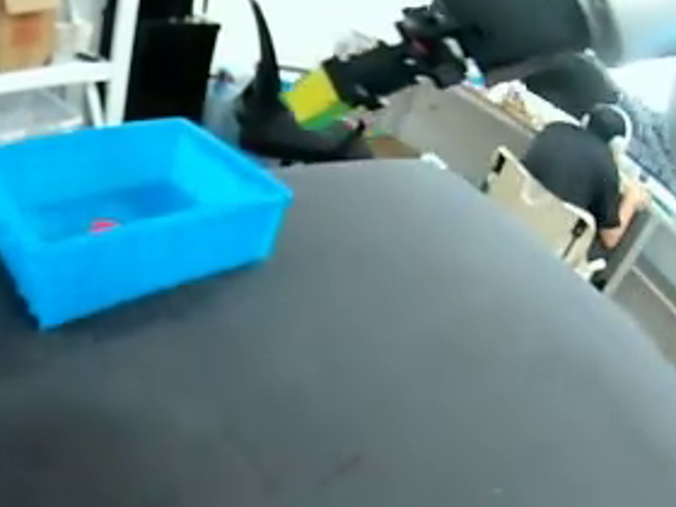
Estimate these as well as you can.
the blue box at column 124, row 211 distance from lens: 0.453 meters.
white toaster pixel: No white toaster in this image.
